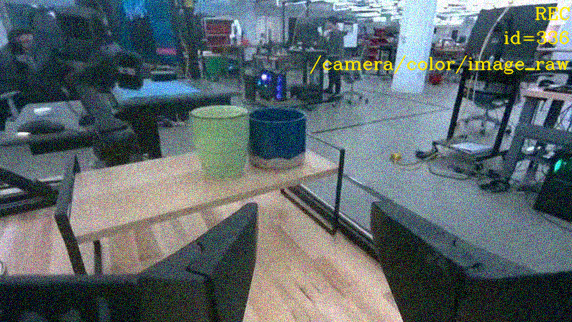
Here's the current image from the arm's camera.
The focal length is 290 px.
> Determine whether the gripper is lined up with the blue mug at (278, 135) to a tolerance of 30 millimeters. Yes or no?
No
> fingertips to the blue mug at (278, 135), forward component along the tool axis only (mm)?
Approx. 361 millimeters
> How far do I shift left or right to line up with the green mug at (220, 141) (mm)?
108 millimeters left
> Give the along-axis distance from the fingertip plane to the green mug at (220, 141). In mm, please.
Approx. 312 millimeters
